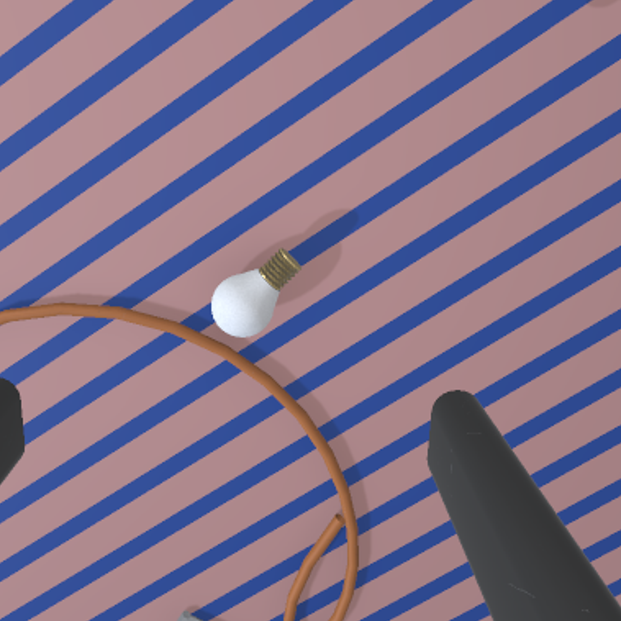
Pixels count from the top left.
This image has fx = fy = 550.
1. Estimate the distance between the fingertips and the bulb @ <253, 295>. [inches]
3.6 in
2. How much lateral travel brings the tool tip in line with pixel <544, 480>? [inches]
5.1 in to the right
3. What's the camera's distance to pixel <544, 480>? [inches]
9.6 in
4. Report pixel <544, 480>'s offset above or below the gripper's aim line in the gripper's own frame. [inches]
3.9 in down
